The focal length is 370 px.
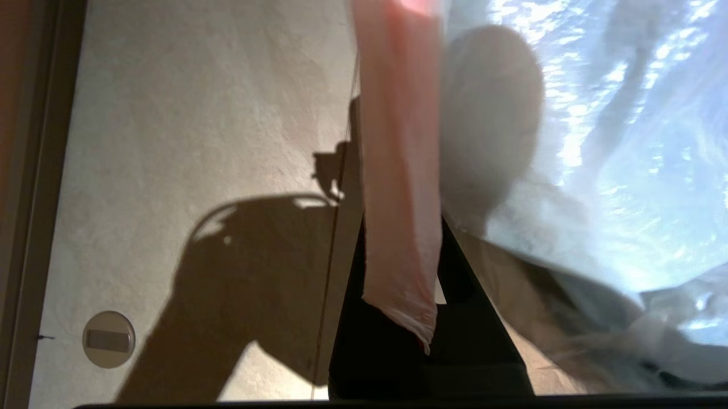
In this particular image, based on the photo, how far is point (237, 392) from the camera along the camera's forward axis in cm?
36.4

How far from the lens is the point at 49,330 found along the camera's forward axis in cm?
38.1

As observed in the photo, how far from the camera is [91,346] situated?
377 millimetres

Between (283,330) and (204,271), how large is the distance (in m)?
0.099

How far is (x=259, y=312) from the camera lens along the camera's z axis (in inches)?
14.20

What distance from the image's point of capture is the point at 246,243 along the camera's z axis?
364mm

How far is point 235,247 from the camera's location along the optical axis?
0.365 meters

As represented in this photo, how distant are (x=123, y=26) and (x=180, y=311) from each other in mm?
301

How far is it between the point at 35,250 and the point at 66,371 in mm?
130

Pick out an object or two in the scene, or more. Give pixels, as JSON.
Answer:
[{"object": "red edge strip", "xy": [401, 170]}]

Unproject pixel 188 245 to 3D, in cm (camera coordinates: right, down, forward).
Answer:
(-17.3, 3.7, 36.9)

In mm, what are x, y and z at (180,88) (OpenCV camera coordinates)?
(-185, -122, 375)

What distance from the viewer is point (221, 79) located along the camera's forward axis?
0.372 metres

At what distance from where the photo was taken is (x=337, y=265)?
35.5cm

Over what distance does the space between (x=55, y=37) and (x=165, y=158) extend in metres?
0.158
